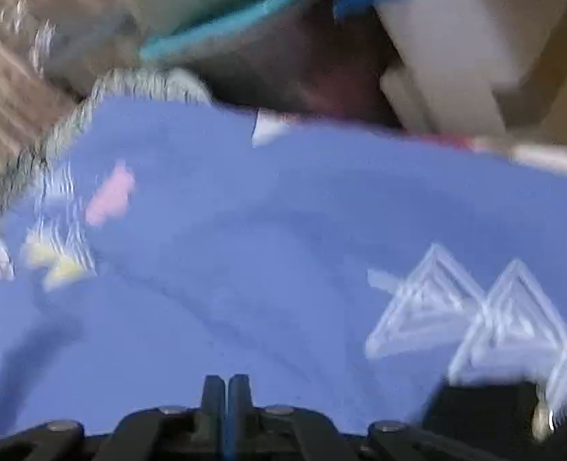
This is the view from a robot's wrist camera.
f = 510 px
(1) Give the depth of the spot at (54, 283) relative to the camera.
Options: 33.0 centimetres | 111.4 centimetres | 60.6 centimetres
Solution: 60.6 centimetres
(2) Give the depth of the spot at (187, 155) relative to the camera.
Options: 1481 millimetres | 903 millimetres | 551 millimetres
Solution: 551 millimetres
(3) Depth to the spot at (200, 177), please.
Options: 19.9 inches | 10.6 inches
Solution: 19.9 inches
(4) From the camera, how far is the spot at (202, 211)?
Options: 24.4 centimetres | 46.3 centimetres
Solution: 46.3 centimetres
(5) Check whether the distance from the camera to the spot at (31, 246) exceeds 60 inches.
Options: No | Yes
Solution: No
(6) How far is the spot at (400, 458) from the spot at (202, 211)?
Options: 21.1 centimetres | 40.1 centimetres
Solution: 40.1 centimetres
